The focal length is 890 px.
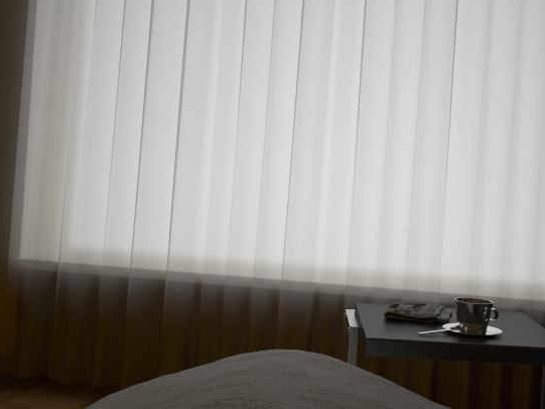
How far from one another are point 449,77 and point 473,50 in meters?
0.13

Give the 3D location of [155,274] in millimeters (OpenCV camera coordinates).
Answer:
(-430, 258, 3377)

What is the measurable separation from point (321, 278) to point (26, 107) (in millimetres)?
1286

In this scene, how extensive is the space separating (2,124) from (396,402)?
2.29 meters

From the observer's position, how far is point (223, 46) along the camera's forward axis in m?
3.27

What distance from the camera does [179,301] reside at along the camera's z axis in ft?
10.9

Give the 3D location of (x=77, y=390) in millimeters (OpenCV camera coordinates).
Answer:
(-733, 699, 3485)

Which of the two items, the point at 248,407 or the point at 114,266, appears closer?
the point at 248,407

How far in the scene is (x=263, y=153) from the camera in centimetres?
324

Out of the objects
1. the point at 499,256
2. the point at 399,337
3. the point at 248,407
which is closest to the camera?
the point at 248,407

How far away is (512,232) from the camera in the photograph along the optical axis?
3.08 m

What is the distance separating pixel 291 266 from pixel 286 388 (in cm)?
161

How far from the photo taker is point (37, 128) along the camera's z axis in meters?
3.43

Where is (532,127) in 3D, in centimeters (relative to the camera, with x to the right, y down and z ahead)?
(92, -27, 309)

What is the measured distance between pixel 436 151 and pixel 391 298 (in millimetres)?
556

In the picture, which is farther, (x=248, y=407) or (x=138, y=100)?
(x=138, y=100)

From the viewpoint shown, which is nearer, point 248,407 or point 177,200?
point 248,407

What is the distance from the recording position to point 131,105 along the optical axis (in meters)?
3.36

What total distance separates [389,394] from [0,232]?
218 centimetres

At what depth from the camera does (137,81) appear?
11.0 ft

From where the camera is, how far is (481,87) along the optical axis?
10.2 feet

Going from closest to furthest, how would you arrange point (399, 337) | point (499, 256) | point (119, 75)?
point (399, 337), point (499, 256), point (119, 75)

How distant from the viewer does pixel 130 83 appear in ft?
11.0
